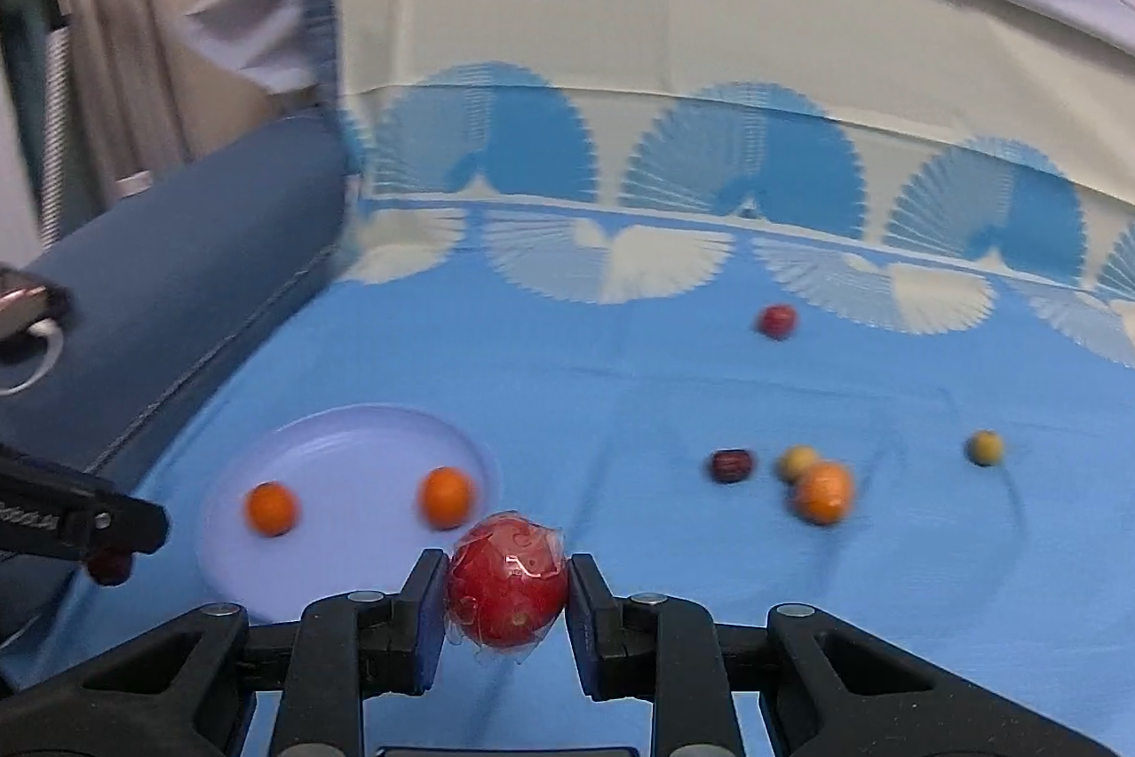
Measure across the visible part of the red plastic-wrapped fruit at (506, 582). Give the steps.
Actual size ~ 2.8 cm
Opposite edges: (478, 645), (534, 523)
Size in pixels = sqrt((534 - 478)**2 + (645 - 523)**2) = 134 px
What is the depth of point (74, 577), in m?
0.377
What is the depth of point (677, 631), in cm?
8.8
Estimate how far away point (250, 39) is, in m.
0.726
